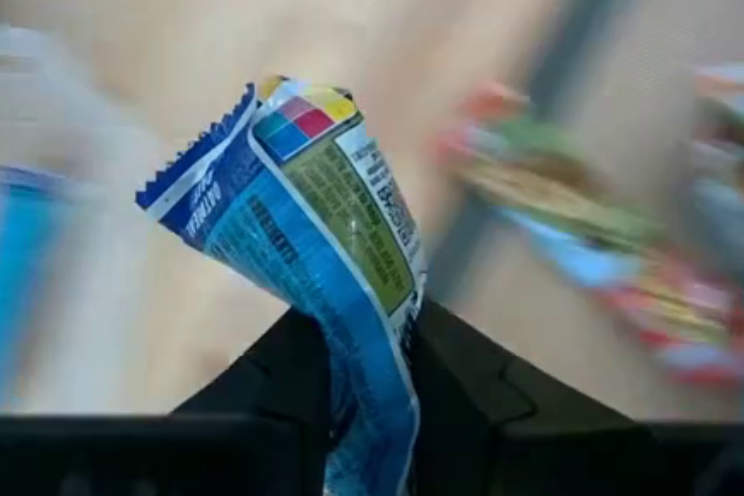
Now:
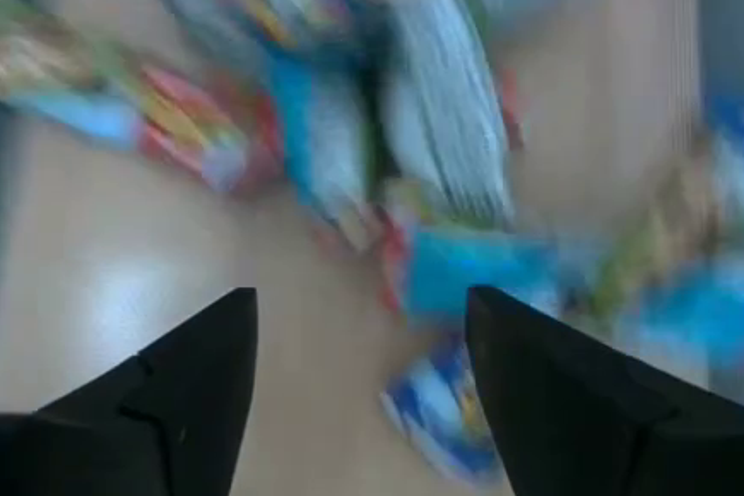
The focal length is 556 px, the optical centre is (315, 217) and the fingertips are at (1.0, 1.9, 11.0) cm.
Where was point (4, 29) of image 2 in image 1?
[524, 150]
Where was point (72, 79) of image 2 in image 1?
[575, 220]
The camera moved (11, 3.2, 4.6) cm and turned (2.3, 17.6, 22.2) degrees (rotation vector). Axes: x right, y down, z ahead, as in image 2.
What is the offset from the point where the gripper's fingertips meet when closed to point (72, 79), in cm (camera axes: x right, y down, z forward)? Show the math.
Same point in image 1: (575, 220)
Lens distortion: small
Corrected for the turn = (575, 220) rotated by (-2.3, -17.6, -22.2) degrees = (379, 182)
Parallax in x = 379 − 72 = 307 px
Pixels from centre = 379 − 315 = 64 px
Depth = (focal length × move right − pixels from centre × move ahead) ÷ parallax = (556 × 11 − 64 × 4.6) ÷ 307 = (6116 − 294.4) ÷ 307 = 5821.6 ÷ 307 = 19.0 cm
Right of the camera = (x − centre x) × depth ÷ focal length = (72 − 315) × 19.0 ÷ 556 = -8.3 cm
Down from the camera = (y − centre y) × depth ÷ focal length = (79 − 217) × 19.0 ÷ 556 = -4.7 cm
From the fingertips = (right, down, depth) − fingertips = (-8.3, -4.7, 19.0) − (1.0, 1.9, 11.0) = (-9.3, -6.6, 8.0) cm
Would the fingertips close on that exact spot? no
